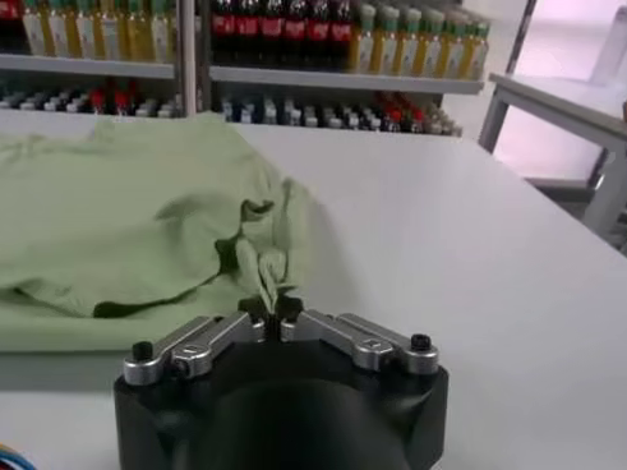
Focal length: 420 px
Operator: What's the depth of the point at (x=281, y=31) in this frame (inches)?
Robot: 49.4
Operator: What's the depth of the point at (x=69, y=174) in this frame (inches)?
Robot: 15.2
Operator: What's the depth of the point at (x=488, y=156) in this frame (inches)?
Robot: 22.1
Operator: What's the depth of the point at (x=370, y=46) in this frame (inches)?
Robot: 51.3
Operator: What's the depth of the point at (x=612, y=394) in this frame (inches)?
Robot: 9.3
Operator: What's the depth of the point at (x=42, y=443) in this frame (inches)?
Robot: 6.6
